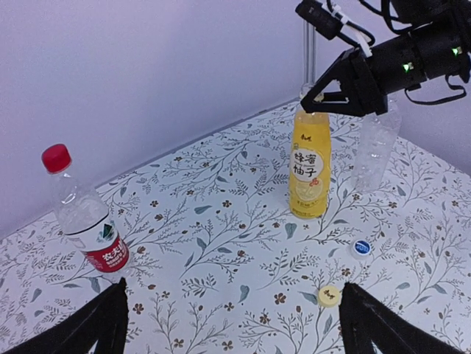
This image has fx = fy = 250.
Q1. Looking at the picture, would you say the yellow cap at <329, 294> is left or right of the red-and-white label at <100, 243>?
Options: right | left
A1. right

Q2. Which way, right or left, should the red cap at <56, 158> be shifted to be centred horizontally in the image?
Options: right | left
A2. right

Q3. To get the red-and-white label at <100, 243> onto the red cap at <56, 158>, is the required image direction down or up?
Options: up | down
A3. up

